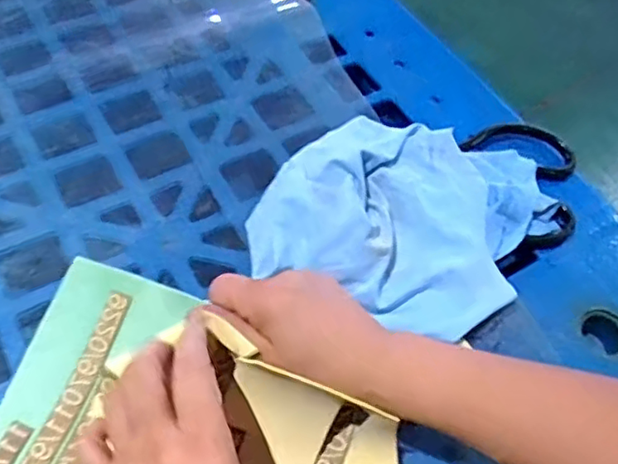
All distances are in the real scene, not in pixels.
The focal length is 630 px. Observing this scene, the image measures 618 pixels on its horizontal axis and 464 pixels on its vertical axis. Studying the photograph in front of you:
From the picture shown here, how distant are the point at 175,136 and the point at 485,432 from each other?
13.34 inches

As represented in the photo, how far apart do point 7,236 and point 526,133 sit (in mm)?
420

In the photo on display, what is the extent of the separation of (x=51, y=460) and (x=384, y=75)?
1.368 ft

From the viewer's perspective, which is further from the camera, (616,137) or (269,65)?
(616,137)

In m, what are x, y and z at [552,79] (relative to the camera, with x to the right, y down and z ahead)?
(0.391, -0.243, 1.003)

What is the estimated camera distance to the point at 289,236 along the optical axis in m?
0.427

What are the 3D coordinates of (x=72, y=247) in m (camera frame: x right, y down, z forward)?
(-0.171, 0.011, 0.452)

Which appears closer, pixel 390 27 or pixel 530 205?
pixel 530 205

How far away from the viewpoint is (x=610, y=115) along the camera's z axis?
0.948m

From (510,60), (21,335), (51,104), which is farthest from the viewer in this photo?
(510,60)

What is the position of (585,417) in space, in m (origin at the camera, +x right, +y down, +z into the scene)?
(0.129, 0.087, 0.293)

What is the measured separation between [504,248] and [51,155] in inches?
14.11

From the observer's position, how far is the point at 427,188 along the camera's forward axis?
46.1cm

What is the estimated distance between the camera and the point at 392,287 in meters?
0.427

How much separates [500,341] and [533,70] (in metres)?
0.750

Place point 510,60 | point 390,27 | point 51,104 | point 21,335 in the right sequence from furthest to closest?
point 510,60 → point 390,27 → point 51,104 → point 21,335

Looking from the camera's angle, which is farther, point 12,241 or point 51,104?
point 51,104

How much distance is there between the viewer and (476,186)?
46.4 centimetres

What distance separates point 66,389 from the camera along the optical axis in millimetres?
382

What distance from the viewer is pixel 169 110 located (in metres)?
0.532

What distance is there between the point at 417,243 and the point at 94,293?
0.726 ft

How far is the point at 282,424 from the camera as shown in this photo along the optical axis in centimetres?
36.3

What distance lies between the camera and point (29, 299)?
42.8cm
